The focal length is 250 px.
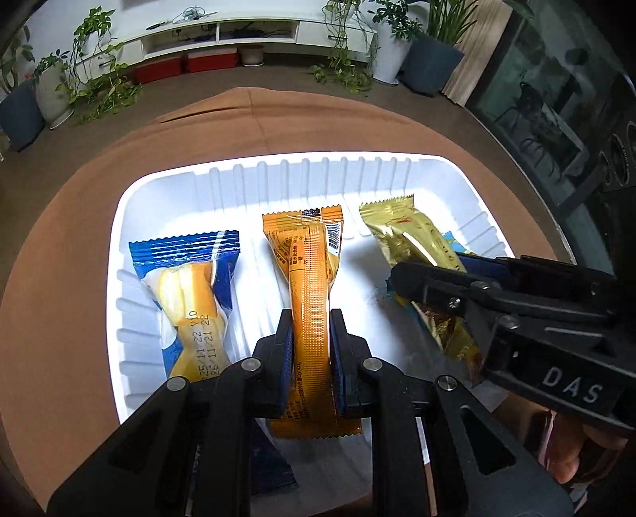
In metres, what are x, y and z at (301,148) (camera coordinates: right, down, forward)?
(-0.008, -0.114, 0.243)

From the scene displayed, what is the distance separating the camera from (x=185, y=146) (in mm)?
213

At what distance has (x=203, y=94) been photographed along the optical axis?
3.612 ft

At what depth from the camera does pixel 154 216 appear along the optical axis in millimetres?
148

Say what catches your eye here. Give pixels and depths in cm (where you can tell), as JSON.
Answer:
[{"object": "round desk", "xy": [79, 191]}, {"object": "white ribbed plastic tray", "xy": [318, 171], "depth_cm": 17.9}, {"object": "yellow cake", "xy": [190, 294], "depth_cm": 10.9}, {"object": "long orange foil snack bar", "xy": [314, 278], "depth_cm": 11.3}]

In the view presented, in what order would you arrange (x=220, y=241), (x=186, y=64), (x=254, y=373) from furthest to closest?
(x=186, y=64)
(x=220, y=241)
(x=254, y=373)

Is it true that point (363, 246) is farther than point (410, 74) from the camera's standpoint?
No

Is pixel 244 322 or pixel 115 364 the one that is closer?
pixel 115 364

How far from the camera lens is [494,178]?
312mm

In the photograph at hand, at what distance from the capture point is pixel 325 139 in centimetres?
25.9

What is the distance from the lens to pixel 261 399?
64 millimetres

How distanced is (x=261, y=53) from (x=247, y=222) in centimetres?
182.8

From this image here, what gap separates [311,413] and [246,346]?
57 mm

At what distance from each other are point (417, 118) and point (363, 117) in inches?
58.31

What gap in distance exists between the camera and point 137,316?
10.7 cm

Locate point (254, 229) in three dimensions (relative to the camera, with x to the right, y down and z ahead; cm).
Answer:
(-3.9, -1.9, 17.3)

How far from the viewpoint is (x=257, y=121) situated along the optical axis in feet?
0.806

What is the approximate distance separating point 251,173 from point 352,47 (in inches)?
71.58
